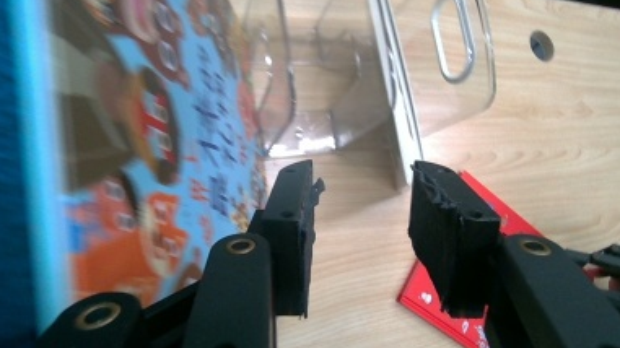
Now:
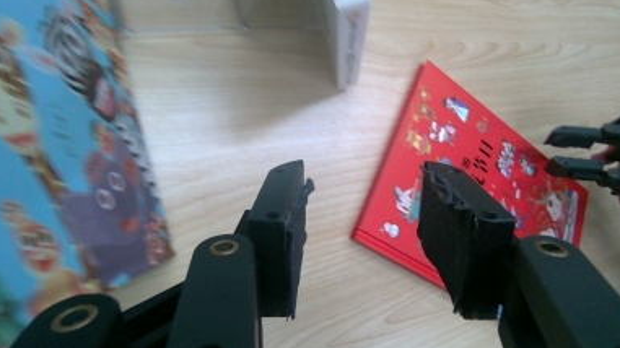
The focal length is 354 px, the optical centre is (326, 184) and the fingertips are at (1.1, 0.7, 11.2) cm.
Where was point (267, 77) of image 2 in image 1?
[349, 184]
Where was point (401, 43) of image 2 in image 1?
[446, 155]
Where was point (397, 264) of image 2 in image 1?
[429, 323]
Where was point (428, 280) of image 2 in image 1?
[451, 337]
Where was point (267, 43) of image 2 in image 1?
[351, 159]
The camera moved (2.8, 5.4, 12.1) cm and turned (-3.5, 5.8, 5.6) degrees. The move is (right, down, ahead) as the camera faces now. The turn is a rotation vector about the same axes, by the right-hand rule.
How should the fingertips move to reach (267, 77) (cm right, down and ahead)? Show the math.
Same point in image 1: (349, 184)
Lens distortion: small
Corrected for the turn = (349, 184) rotated by (3.5, -5.8, -5.6) degrees = (312, 162)
Shift in y = 162 − 77 = 85 px
Pixels from centre = 162 − 184 = -22 px
Depth = (focal length × move down − pixels from centre × move ahead) ÷ shift = (354 × 5.4 − (-22) × 12.1) ÷ 85 = (1911.6 − (-266.2)) ÷ 85 = 2177.8 ÷ 85 = 25.6 cm
Right of the camera = (x − centre x) × depth ÷ focal length = (267 − 326) × 25.6 ÷ 354 = -4.3 cm
Down from the camera = (y − centre y) × depth ÷ focal length = (77 − 184) × 25.6 ÷ 354 = -7.7 cm
From the fingertips = (right, down, depth) − fingertips = (-4.3, -7.7, 25.6) − (1.1, 0.7, 11.2) = (-5.4, -8.4, 14.4) cm
If I closed now, would that point be between the fingertips? no
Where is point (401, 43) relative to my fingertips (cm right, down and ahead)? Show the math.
Same point in image 1: (446, 155)
Lens distortion: small
Corrected for the turn = (446, 155) rotated by (3.5, -5.8, -5.6) degrees = (404, 125)
Shift in y = 125 − 43 = 82 px
Pixels from centre = 125 − 184 = -59 px
Depth = (focal length × move down − pixels from centre × move ahead) ÷ shift = (354 × 5.4 − (-59) × 12.1) ÷ 82 = (1911.6 − (-713.9)) ÷ 82 = 2625.5 ÷ 82 = 32.0 cm
Right of the camera ≈ 6.8 cm
Down from the camera ≈ -12.9 cm
From the fingertips = (right, down, depth) − fingertips = (6.8, -12.9, 32.0) − (1.1, 0.7, 11.2) = (5.7, -13.6, 20.8) cm
If I closed now, would that point be between the fingertips? no
